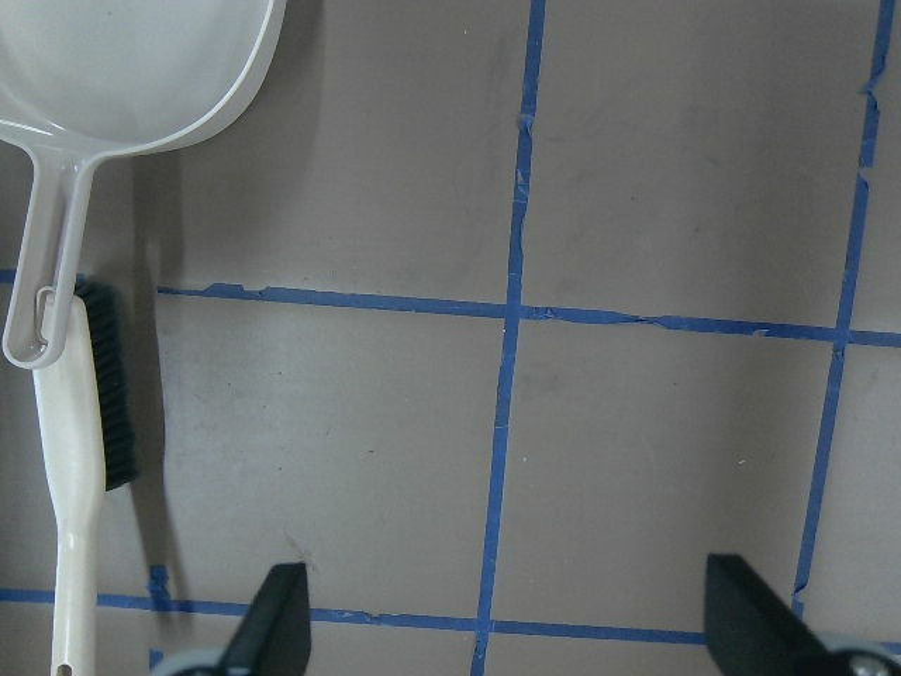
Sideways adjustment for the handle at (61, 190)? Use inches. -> The left/right displacement of the handle at (61, 190) relative to the tool tip is 9.5 inches left.
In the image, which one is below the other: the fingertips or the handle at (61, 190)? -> The fingertips appear below the handle at (61, 190) in the image.
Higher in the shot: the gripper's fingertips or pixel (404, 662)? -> In the shot, the gripper's fingertips appear higher than pixel (404, 662).
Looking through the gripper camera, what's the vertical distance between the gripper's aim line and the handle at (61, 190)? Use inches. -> To line the gripper up with the handle at (61, 190) in its own frame, it must move 4.7 inches up.
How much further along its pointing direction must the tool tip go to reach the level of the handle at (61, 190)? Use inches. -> The along-axis distance from the fingertips to the handle at (61, 190) works out to 9.2 inches.
